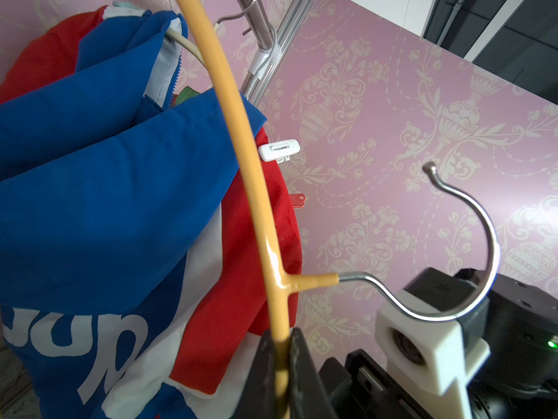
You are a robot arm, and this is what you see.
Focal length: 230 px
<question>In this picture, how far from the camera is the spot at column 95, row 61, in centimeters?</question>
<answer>About 20.8 cm</answer>
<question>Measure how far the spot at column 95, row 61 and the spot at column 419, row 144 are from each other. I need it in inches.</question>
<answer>About 23.6 in</answer>
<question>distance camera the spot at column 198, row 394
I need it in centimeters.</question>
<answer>About 21.3 cm</answer>
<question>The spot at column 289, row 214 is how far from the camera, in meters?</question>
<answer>About 0.219 m</answer>
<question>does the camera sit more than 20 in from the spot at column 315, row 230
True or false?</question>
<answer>True</answer>
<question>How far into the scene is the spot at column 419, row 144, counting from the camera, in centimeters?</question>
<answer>About 54.6 cm</answer>
